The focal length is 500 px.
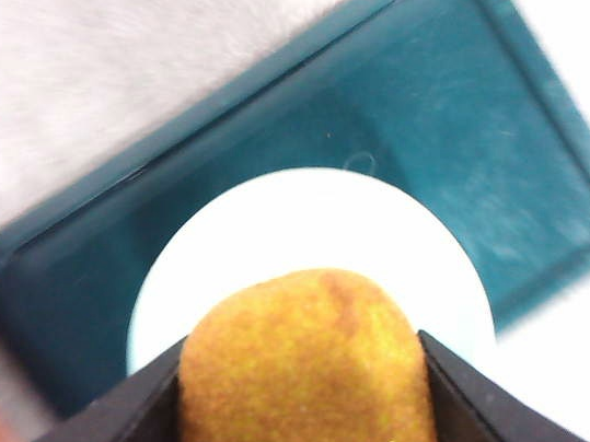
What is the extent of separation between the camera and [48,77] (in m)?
0.222

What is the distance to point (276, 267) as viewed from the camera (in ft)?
0.575

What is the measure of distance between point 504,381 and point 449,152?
109 mm

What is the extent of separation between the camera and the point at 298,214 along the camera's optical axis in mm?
175

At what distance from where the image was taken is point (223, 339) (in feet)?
0.314

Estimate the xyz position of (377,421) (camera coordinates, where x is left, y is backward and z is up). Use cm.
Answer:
(-1.5, -9.0, -3.7)

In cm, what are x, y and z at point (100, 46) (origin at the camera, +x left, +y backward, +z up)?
(8.5, -22.2, 7.6)

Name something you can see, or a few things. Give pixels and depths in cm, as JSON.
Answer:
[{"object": "pale bowl", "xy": [311, 217], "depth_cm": 17.5}, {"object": "golden fruit", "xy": [304, 385], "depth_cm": 9.0}]

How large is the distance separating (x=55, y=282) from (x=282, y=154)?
113 mm

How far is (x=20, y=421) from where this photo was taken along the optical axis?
0.213m

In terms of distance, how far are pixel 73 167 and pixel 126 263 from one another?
4.8 centimetres

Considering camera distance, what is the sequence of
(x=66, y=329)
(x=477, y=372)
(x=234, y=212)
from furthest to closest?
(x=66, y=329), (x=234, y=212), (x=477, y=372)

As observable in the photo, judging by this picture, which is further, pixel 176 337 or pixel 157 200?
pixel 157 200

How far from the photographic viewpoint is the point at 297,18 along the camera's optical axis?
0.222m

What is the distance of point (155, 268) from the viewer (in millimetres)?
168

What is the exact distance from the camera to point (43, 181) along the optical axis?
0.221 metres

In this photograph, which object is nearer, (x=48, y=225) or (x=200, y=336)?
(x=200, y=336)

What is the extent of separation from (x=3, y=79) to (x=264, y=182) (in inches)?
5.33
